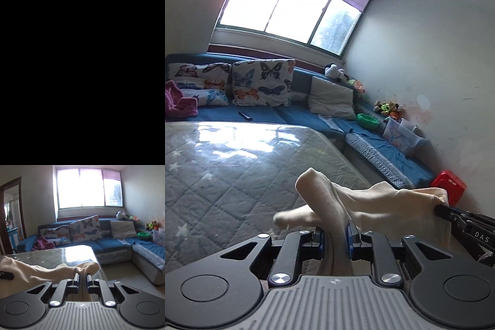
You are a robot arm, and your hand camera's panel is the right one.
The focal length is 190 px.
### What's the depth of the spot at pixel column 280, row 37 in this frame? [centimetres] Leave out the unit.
213.1

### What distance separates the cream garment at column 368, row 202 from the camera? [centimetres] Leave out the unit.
21.4

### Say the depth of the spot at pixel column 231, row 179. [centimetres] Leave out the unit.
30.0

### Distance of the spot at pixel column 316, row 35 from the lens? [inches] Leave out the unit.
94.2

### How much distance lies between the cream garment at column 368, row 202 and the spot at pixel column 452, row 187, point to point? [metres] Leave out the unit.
1.564

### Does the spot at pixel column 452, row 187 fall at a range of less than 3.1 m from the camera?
yes

